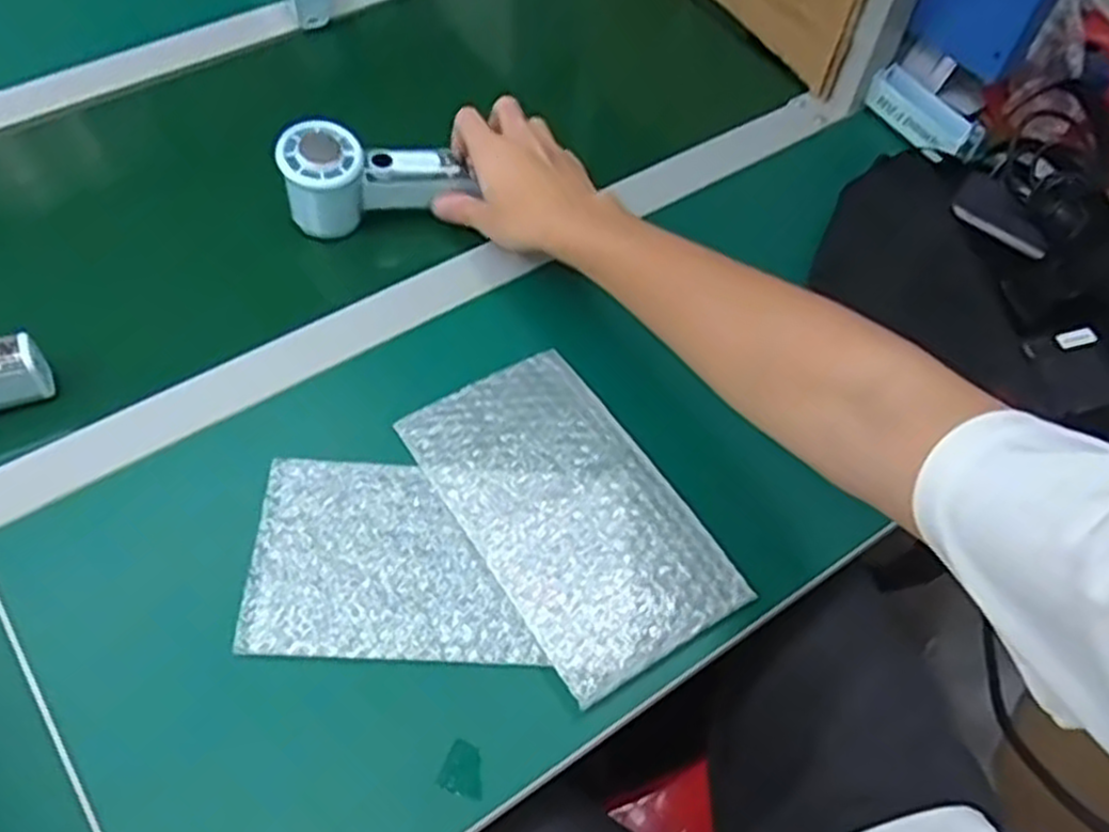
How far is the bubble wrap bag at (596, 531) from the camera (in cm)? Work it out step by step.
Endpoints: (482, 378), (664, 659)
Real size ≈ 20.5 cm
Size in the image = √((664 − 482)² + (659 − 378)²) = 335 px
Focal length ≈ 810 px
Distance = focal length × real size ÷ size in the image = 810 × 20.5 ÷ 335 = 49.6 cm
